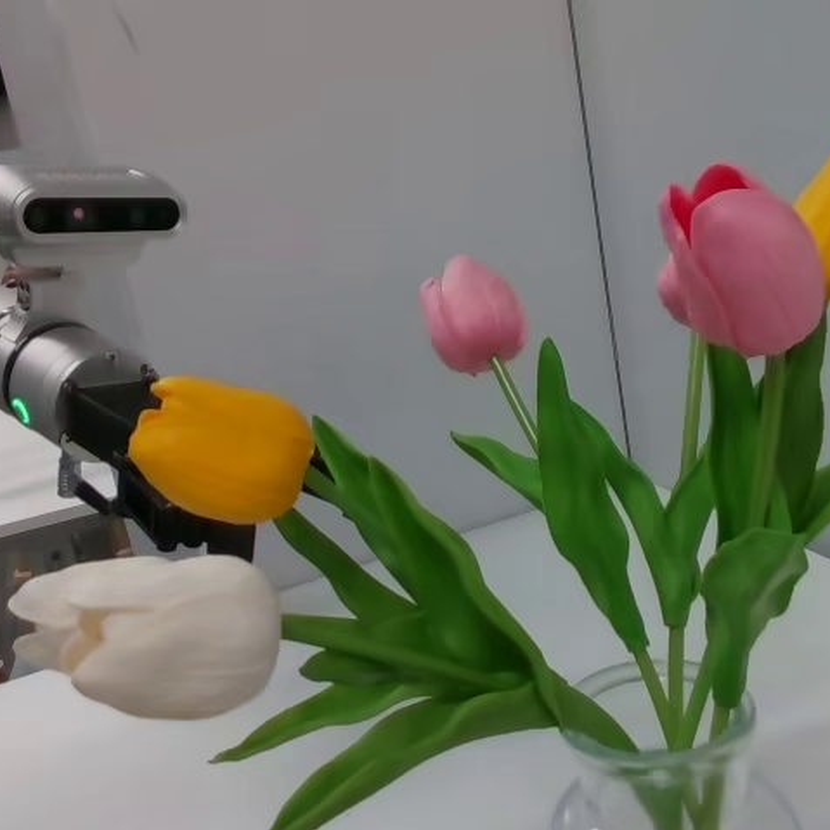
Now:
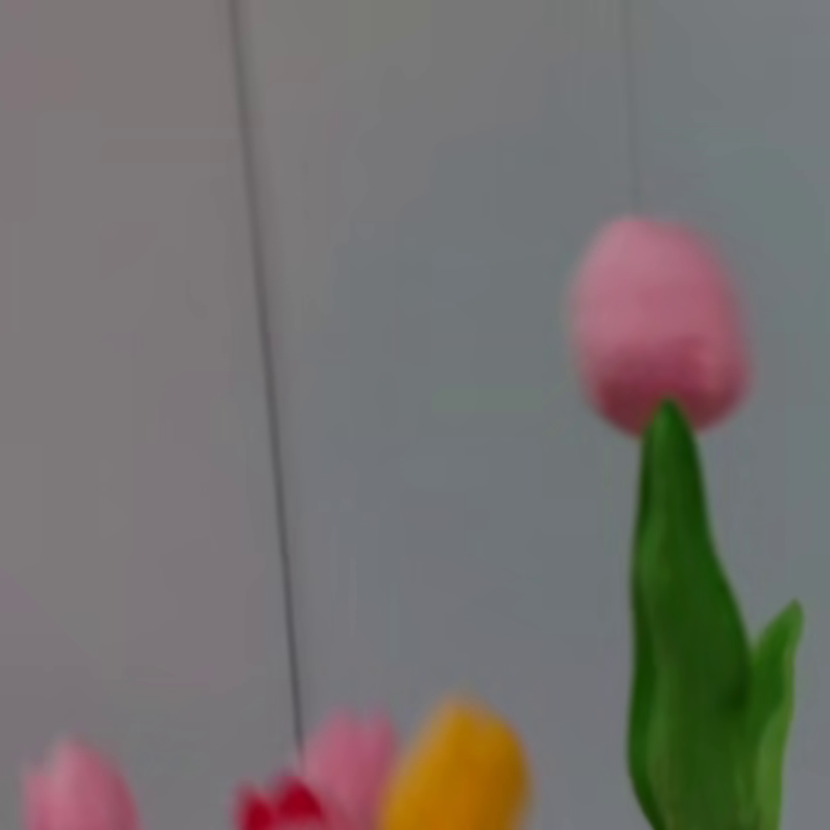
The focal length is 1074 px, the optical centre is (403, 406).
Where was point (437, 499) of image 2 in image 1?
[777, 135]
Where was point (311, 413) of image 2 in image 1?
[631, 65]
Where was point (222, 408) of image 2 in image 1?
[538, 72]
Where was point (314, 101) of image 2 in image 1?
out of view
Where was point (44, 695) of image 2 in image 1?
[399, 357]
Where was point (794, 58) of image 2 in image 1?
out of view
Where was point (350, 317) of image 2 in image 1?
out of view
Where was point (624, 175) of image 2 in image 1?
out of view
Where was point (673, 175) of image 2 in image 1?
out of view
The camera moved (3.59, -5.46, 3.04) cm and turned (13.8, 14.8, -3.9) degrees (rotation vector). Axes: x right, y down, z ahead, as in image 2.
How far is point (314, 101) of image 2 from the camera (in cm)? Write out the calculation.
In image 1: out of view, so can't triangulate
Depth ≈ 83.5 cm
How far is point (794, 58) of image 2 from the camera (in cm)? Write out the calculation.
In image 1: out of view, so can't triangulate
Depth ≈ 58.8 cm
